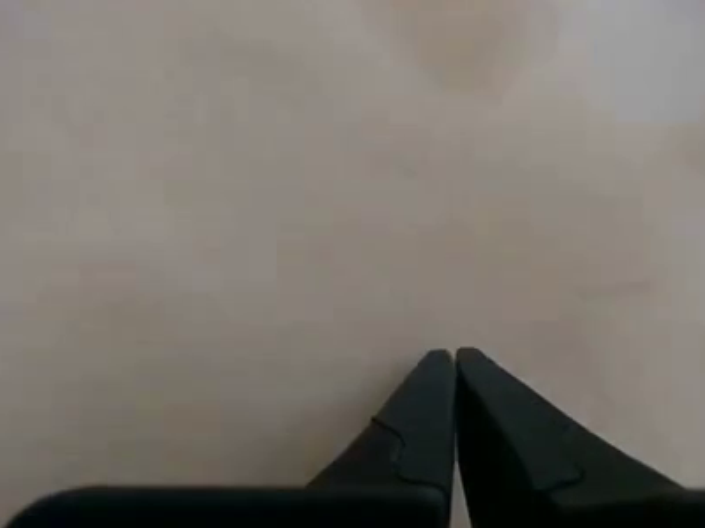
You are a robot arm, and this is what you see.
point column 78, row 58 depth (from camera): 11.2 centimetres.
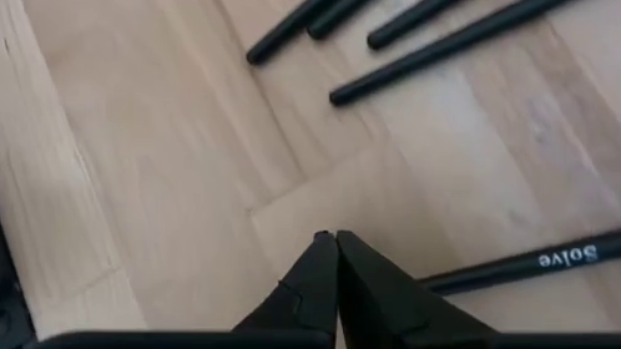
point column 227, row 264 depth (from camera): 10.6 centimetres.
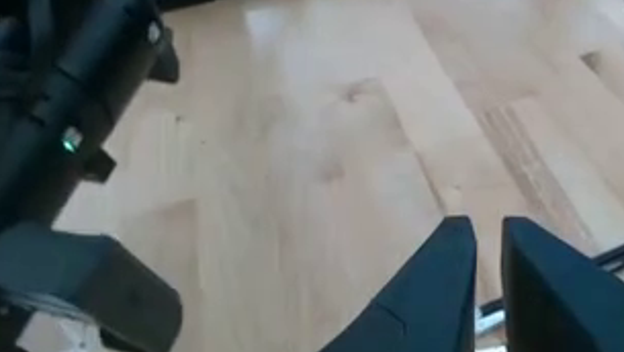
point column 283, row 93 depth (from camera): 50.8 centimetres.
